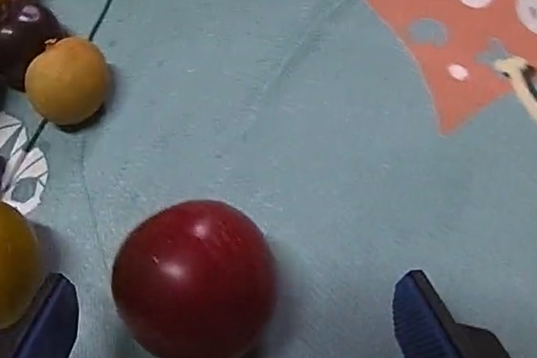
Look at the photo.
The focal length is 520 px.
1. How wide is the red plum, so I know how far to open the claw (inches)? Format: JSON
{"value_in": 1.5}
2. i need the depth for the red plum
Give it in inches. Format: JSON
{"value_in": 4.2}
